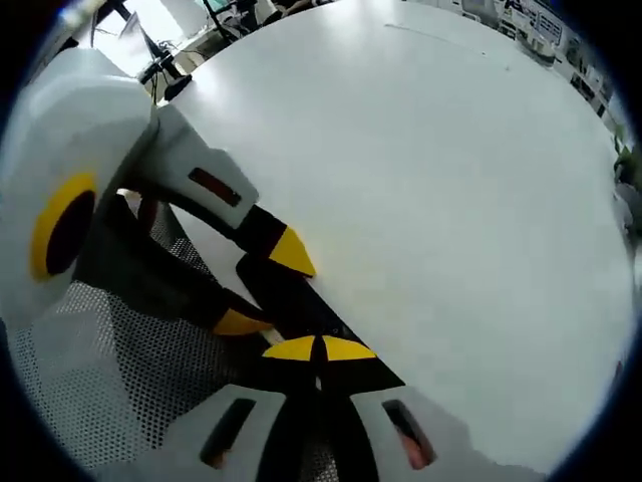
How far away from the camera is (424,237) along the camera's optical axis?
142 mm

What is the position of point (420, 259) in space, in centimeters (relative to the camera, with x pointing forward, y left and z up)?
(13.9, -7.2, -1.3)

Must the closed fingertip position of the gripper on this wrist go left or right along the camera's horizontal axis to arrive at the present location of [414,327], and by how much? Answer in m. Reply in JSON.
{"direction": "right", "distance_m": 0.054}

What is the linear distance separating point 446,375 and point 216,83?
0.551 m

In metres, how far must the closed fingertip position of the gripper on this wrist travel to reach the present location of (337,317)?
0.007

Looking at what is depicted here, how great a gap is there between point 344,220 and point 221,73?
457mm

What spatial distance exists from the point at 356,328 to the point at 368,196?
10.0 centimetres

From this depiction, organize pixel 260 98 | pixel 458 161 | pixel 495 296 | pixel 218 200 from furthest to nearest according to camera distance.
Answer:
1. pixel 260 98
2. pixel 458 161
3. pixel 495 296
4. pixel 218 200

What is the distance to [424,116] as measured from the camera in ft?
0.569

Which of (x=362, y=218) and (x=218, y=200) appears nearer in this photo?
(x=218, y=200)

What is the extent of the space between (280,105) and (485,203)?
24.7cm

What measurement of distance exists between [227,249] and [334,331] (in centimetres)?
11.2

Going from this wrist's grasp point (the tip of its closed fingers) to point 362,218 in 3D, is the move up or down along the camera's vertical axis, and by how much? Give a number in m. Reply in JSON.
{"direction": "up", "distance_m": 0.072}

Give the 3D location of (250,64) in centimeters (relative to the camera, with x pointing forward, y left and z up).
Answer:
(29.9, 14.0, 35.6)

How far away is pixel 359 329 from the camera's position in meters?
0.134

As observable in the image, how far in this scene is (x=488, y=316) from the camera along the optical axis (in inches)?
4.45

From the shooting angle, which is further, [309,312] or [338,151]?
[338,151]

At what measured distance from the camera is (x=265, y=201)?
0.594 ft

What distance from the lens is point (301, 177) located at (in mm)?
180

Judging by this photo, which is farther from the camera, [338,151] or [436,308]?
[338,151]

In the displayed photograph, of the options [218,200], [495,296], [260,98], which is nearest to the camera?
[218,200]

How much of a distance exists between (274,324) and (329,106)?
0.727 feet

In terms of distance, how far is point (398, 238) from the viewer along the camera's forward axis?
0.481 feet

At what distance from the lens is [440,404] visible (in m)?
0.101

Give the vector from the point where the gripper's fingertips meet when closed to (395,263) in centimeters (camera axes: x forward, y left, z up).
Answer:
(1.5, -4.2, 3.9)

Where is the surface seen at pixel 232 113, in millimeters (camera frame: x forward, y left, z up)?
(242, 123, 180)

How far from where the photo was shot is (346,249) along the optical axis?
0.502 ft
